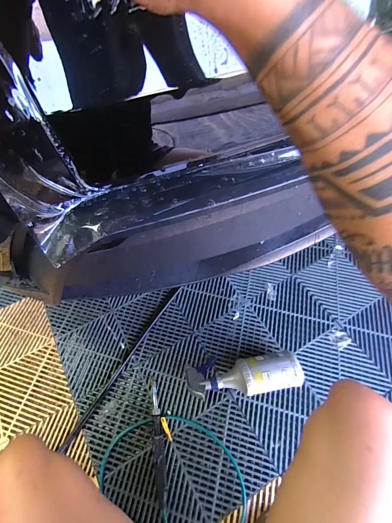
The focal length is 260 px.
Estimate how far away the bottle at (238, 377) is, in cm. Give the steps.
Opposite edges: (187, 387), (301, 367)
True size ≈ 31.8 cm
Apparent size = √((301 − 187)² + (387 − 367)²) = 116 px
Depth = focal length × true size ÷ apparent size = 260 × 31.8 ÷ 116 = 71.3 cm
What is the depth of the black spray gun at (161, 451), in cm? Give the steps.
Opposite edges: (155, 380), (163, 522)
True size ≈ 36.9 cm
Apparent size = √((163 − 155)² + (522 − 380)²) = 142 px
Depth = focal length × true size ÷ apparent size = 260 × 36.9 ÷ 142 = 67.6 cm
